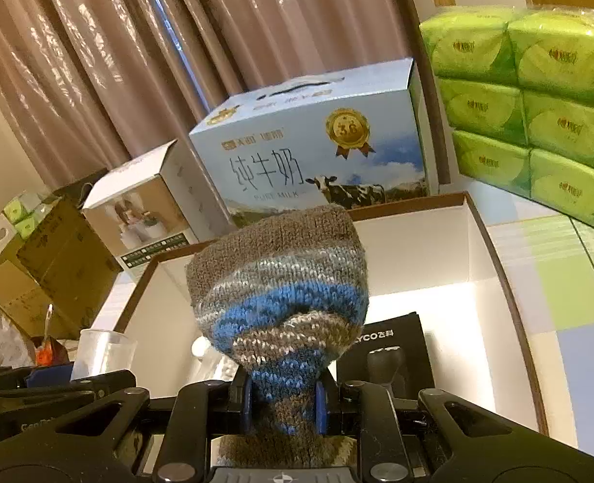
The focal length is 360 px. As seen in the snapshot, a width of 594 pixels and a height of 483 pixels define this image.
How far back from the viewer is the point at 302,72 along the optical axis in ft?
3.87

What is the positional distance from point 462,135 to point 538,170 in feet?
0.41

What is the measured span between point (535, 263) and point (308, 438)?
0.37 metres

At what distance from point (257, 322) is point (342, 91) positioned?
0.32m

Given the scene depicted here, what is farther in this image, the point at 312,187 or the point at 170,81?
the point at 170,81

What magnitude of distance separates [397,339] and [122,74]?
4.638ft

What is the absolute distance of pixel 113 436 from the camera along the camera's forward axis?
0.195 feet

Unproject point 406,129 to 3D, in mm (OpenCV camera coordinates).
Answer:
(109, -113, 339)

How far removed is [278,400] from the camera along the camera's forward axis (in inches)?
3.79

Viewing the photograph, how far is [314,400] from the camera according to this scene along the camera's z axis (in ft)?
0.31

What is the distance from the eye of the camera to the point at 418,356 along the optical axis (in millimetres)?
270

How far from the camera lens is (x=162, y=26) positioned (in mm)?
1072

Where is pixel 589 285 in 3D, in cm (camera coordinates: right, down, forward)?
(31.7, 3.6, 29.4)

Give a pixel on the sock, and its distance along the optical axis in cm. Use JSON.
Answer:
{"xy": [278, 279], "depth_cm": 9.6}

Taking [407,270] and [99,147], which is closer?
[407,270]

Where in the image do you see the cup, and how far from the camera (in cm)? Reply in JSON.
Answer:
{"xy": [104, 352], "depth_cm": 23.5}

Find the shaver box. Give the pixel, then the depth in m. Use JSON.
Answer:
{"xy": [390, 352], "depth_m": 0.281}

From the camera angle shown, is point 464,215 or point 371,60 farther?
point 371,60

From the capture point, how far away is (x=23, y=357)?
86.9 cm

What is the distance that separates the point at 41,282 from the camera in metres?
0.92
